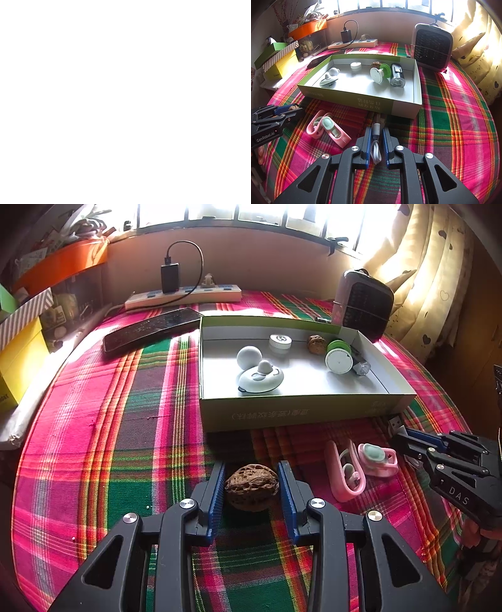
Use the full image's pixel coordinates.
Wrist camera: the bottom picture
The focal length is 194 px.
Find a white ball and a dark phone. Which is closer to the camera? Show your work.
White ball: pixel (249, 357), depth ≈ 18.4 cm
Dark phone: pixel (150, 328), depth ≈ 23.2 cm
Comparison: 18.4 < 23.2
Closer: white ball
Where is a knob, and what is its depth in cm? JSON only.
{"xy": [260, 379], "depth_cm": 15.9}
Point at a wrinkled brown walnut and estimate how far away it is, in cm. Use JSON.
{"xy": [251, 487], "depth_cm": 9.7}
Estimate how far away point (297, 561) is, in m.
0.09
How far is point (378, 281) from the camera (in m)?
0.22
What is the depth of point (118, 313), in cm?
30.7
